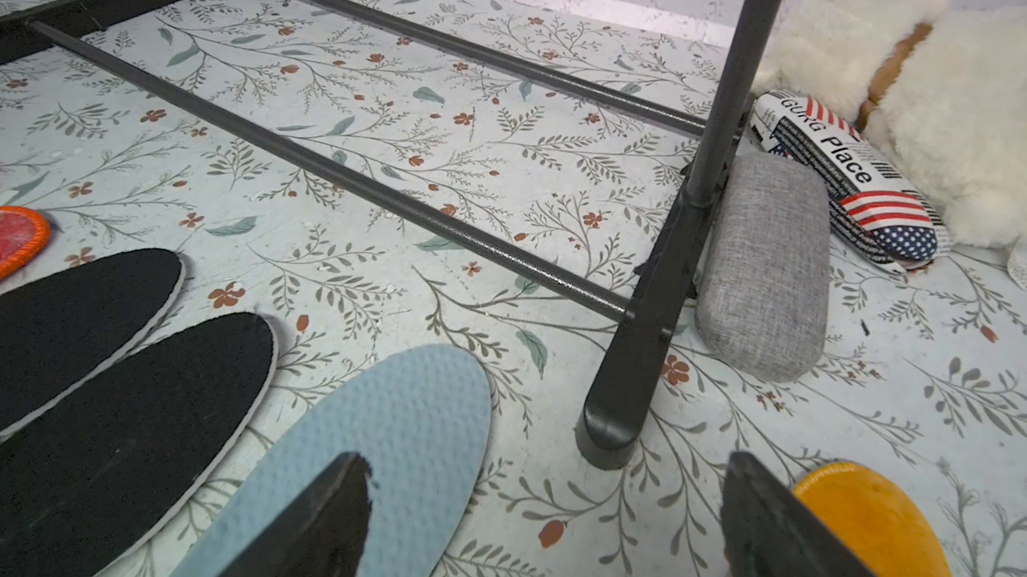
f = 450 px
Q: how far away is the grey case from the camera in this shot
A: 0.228 meters
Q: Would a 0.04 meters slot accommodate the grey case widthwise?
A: No
